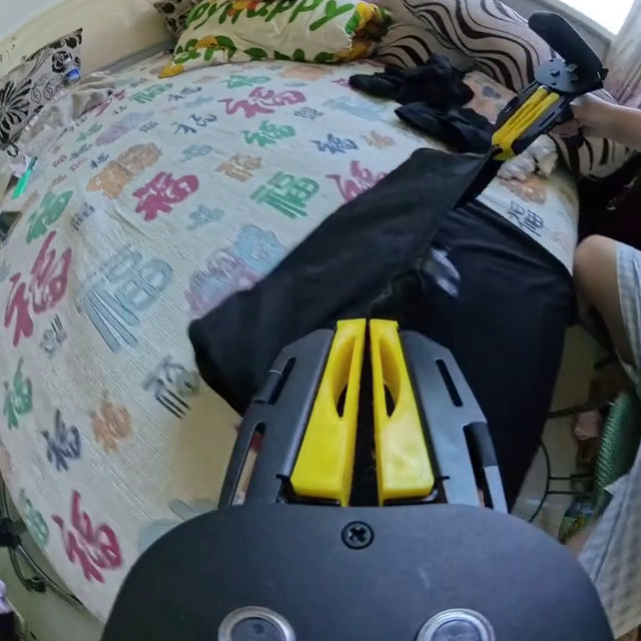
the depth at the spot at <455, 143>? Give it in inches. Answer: Looks like 22.1 in.
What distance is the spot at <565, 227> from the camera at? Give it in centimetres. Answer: 50.9 cm from the camera.
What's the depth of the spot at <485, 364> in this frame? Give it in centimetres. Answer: It's about 34.1 cm away.
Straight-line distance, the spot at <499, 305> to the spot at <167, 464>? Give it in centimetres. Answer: Best guess: 51.5 cm.
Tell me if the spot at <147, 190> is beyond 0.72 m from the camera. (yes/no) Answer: No.
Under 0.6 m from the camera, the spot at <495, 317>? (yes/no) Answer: Yes.
